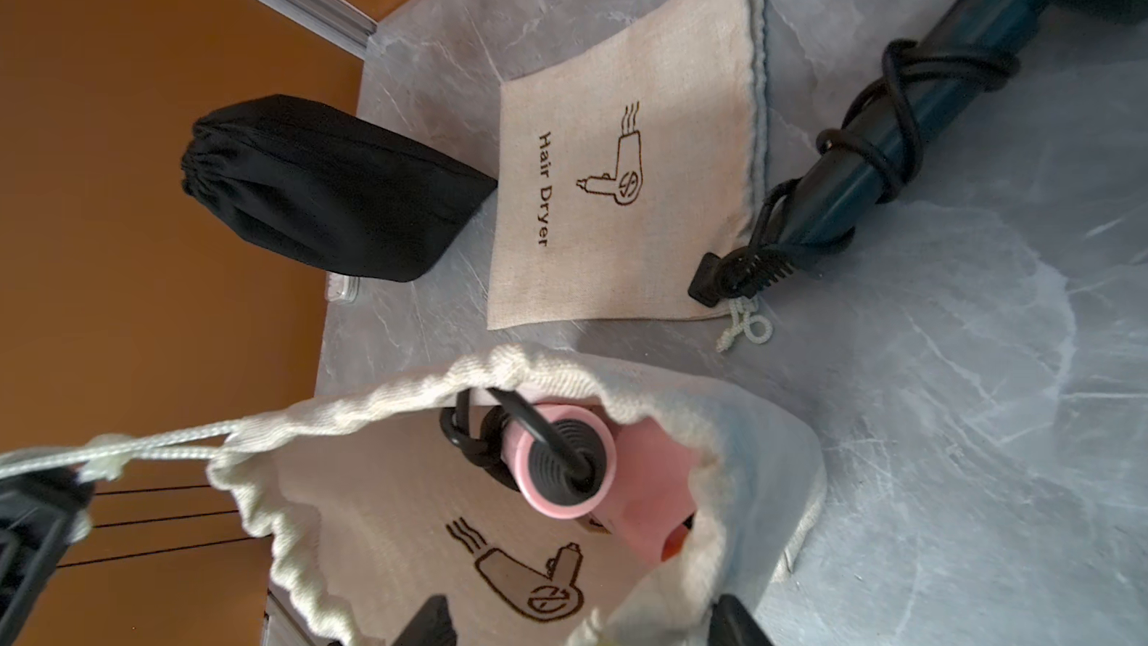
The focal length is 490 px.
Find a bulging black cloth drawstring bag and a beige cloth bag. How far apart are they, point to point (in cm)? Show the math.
Bulging black cloth drawstring bag: pixel (322, 186), depth ~ 37.9 cm
Beige cloth bag: pixel (631, 131), depth ~ 35.8 cm
Difference in the image plane ~ 24.0 cm
Depth difference = 37.9 - 35.8 = 2.1 cm
Straight-line distance = sqrt(difference in the image plane**2 + depth difference**2) = sqrt(24.0**2 + 2.1**2) = 24.1 cm
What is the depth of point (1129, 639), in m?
0.180
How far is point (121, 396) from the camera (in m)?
0.565
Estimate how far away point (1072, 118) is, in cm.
20.6
